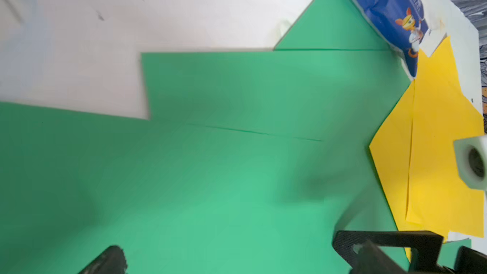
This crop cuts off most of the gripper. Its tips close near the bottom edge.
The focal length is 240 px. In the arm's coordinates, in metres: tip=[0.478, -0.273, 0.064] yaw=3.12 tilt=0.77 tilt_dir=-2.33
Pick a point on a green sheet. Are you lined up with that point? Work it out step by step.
Green sheet: at (31, 186)
Spot straight below the gripper: (193, 223)
Gap right in the image ≈ -0.073 m
Gap up in the image ≈ 0.026 m
Image right, in the arm's axes = (cos(yaw), sin(yaw)) = (cos(3.12), sin(3.12)) = (-1.000, 0.022)
Image up, in the arm's axes = (-sin(yaw), cos(yaw)) = (-0.022, -1.000)
Move = gap right · image right + gap up · image up = -0.073 · (-1.000, 0.022) + 0.026 · (-0.022, -1.000) = (0.072, -0.028) m
Goal = tip + move = (0.478, -0.273) + (0.072, -0.028) = (0.550, -0.301) m
Distance to move = √(0.072² + (-0.028)²) = 0.077 m
Lined up (within 0.02 m)? 0.077 ≥ 0.02, so no
